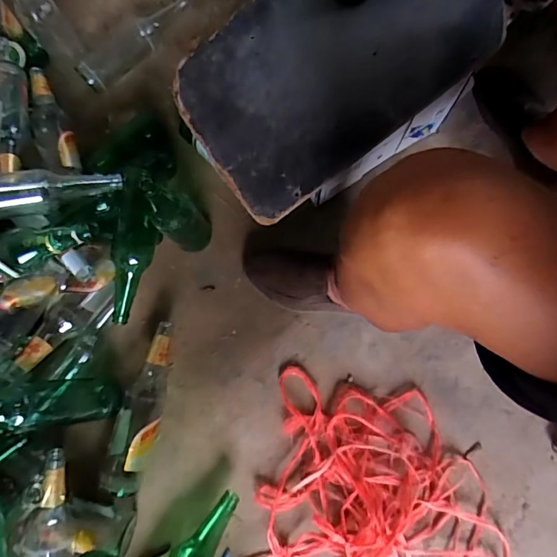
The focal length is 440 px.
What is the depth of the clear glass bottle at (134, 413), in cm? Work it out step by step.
Edges: (170, 323), (113, 496)
Real size ≈ 29.4 cm
Size in pixels = √((170 - 113)² + (496 - 323)²) = 182 px
Distance from the camera = focal length × real size / size in pixels = 440 × 29.4 / 182 = 71.1 cm
